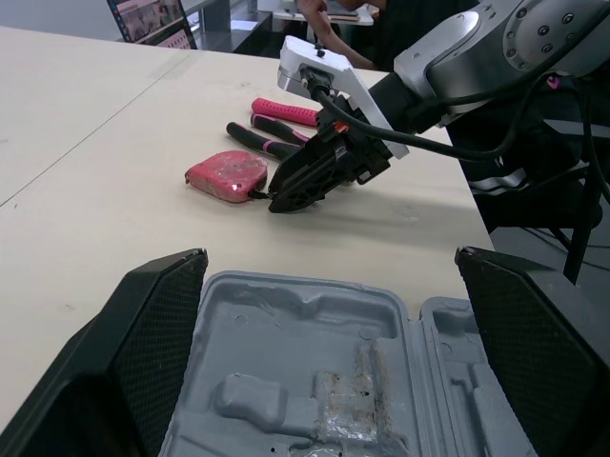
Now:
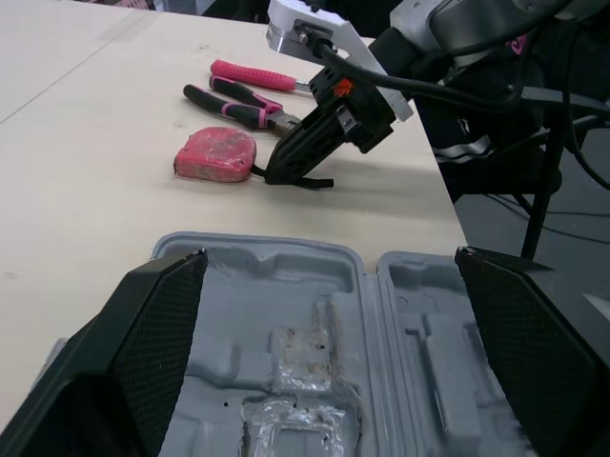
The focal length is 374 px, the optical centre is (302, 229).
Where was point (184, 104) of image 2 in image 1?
[226, 140]
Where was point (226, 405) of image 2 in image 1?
[273, 450]
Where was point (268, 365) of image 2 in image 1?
[314, 411]
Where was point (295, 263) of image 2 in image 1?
[339, 305]
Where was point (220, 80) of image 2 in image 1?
[261, 118]
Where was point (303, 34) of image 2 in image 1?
moved
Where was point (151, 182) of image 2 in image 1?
[196, 218]
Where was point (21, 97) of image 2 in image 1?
[79, 134]
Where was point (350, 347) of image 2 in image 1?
[395, 396]
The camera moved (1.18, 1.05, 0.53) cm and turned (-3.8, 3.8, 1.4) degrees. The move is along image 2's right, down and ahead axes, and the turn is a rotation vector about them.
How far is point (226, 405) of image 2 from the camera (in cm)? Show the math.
In image 1: (273, 450)
Lens distortion: small
Without the rotation = (273, 450) rotated by (3.8, -3.8, -1.4) degrees = (254, 420)
Parallax in x = 254 - 226 = 28 px
Pixels from centre = 254 - 302 = -48 px
Depth = (focal length * move right - pixels from centre * move ahead) / parallax = (374 * 1.18 - (-48) * 0.53) / 28 = (441.32 - (-25.44)) / 28 = 466.76 / 28 = 16.7 cm
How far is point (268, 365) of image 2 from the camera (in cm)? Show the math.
In image 1: (314, 411)
Lens distortion: small
Without the rotation = (314, 411) rotated by (3.8, -3.8, -1.4) degrees = (293, 381)
Parallax in x = 293 - 268 = 25 px
Pixels from centre = 293 - 302 = -9 px
Depth = (focal length * move right - pixels from centre * move ahead) / parallax = (374 * 1.18 - (-9) * 0.53) / 25 = (441.32 - (-4.77)) / 25 = 446.09 / 25 = 17.8 cm
